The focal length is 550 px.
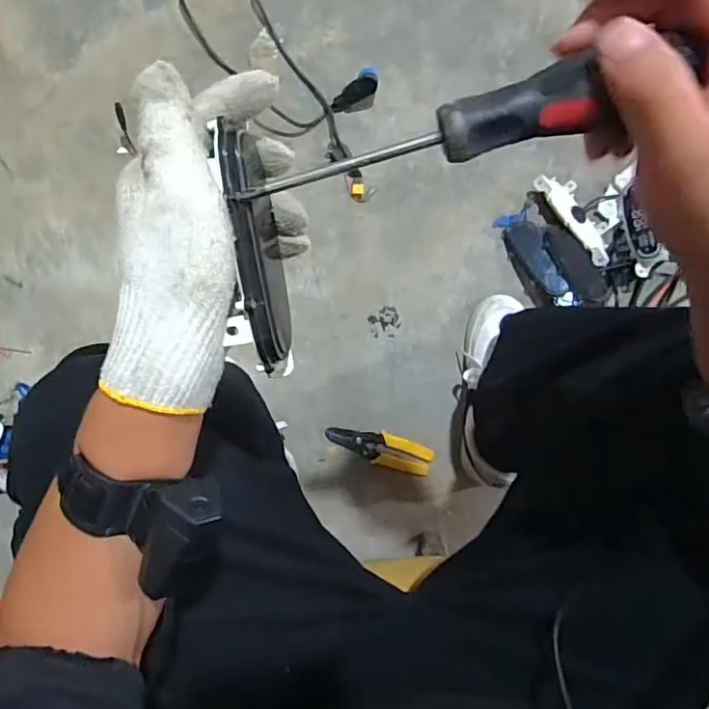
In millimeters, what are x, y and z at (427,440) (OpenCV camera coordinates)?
(109, 131, 862)

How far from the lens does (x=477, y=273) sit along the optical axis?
86.4 cm

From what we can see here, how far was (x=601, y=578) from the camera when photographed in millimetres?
427

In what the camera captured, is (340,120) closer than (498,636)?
No

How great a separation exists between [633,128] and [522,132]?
4.3cm

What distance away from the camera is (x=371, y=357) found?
2.803 feet

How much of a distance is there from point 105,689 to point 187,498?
131mm

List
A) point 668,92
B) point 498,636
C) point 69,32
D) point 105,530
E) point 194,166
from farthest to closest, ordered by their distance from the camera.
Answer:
point 69,32
point 498,636
point 105,530
point 194,166
point 668,92

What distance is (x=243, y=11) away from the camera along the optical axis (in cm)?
81.7

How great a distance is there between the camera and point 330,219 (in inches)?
32.49

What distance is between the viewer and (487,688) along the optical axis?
45.0 centimetres

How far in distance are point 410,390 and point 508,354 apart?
7.40 inches

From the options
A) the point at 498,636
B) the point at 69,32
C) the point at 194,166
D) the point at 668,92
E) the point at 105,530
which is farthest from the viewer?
the point at 69,32

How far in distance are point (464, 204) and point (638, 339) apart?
0.47 metres

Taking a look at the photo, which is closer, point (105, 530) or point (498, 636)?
point (105, 530)

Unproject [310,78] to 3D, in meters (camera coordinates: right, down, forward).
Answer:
(-0.069, -0.418, 0.834)

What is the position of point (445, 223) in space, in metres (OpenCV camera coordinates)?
(0.134, -0.199, 0.857)

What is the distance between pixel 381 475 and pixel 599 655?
44.9 centimetres

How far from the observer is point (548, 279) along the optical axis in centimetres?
82.8

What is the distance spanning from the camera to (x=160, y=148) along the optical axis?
0.24 m

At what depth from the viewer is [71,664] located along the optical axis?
11.90 inches

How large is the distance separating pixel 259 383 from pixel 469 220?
1.321ft
